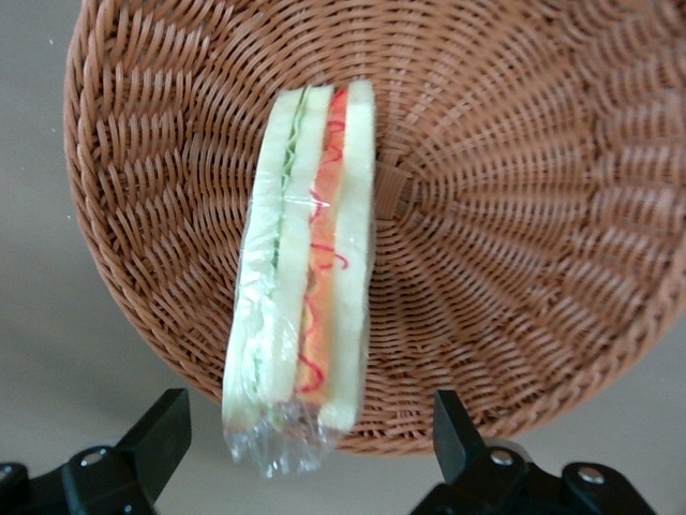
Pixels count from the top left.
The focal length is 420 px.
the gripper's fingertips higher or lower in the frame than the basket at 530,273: lower
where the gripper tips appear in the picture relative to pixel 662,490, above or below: above
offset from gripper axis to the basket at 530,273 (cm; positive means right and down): [11.6, -3.5]
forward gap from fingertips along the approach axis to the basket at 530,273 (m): 0.076
